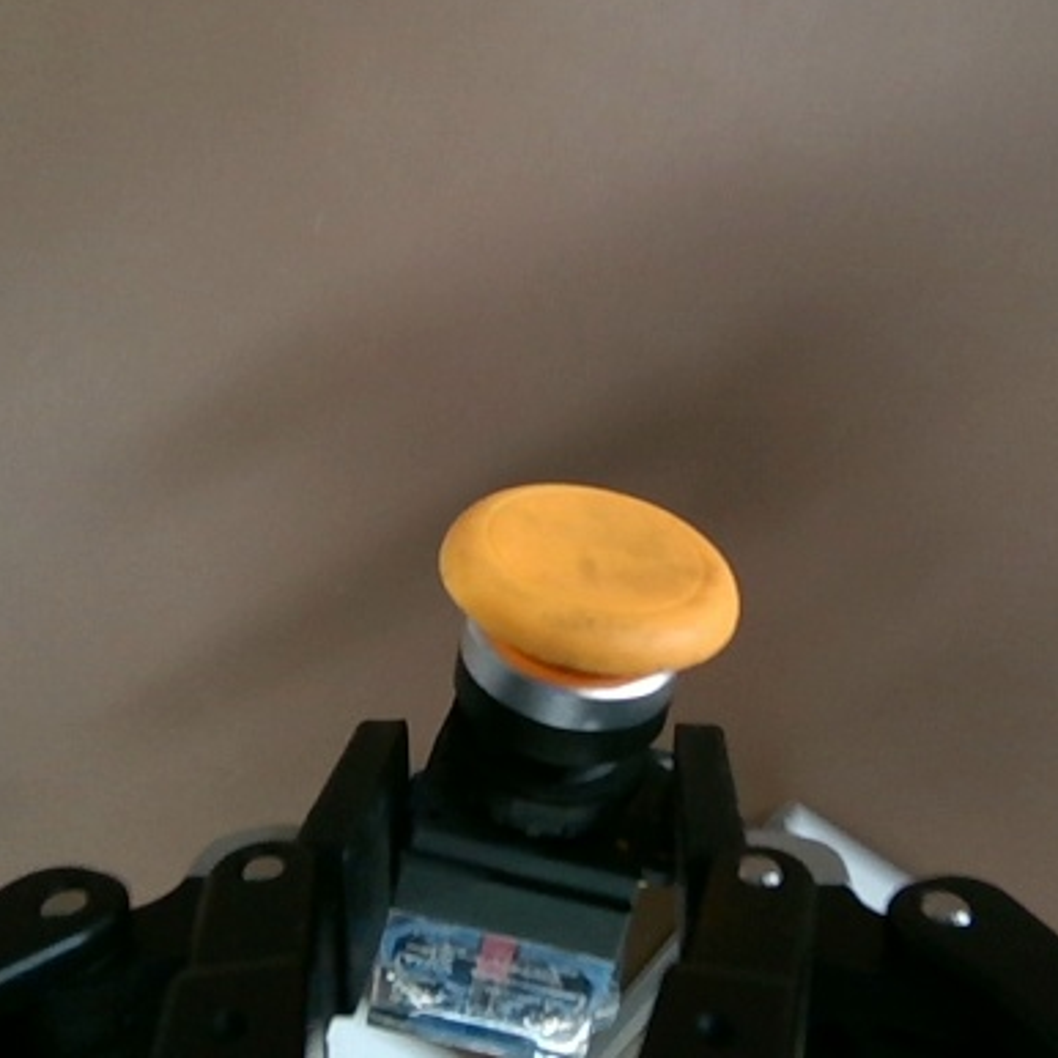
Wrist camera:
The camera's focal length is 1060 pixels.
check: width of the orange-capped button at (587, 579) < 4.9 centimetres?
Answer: yes
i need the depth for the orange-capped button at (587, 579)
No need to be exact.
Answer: The distance between the lens and the orange-capped button at (587, 579) is 13 centimetres.
